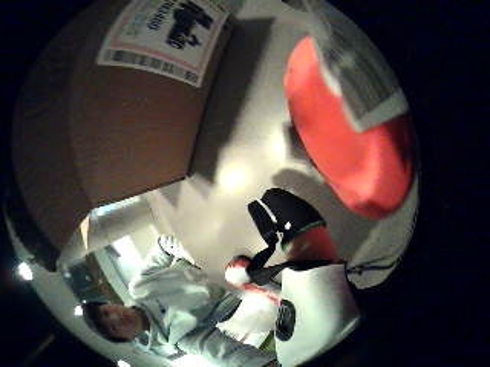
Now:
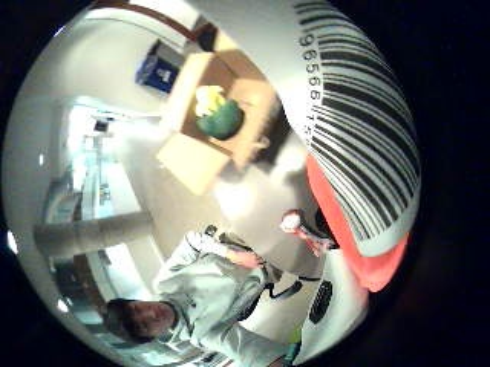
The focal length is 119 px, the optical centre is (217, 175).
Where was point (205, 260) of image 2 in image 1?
[177, 266]
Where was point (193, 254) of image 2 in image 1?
[166, 258]
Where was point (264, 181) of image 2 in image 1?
[207, 202]
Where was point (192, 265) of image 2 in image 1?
[163, 270]
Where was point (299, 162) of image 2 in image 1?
[276, 172]
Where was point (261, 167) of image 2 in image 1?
[200, 177]
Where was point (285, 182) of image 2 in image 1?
[244, 211]
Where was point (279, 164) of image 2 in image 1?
[231, 173]
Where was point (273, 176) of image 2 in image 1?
[221, 196]
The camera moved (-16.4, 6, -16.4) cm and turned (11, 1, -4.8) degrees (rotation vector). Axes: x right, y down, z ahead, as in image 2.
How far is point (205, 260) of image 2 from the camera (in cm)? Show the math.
Same point in image 1: (177, 266)
Lens distortion: too large to triangulate
Depth: about 52.4 cm
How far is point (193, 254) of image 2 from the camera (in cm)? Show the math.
Same point in image 1: (166, 258)
Lens distortion: too large to triangulate
Depth: about 53.1 cm
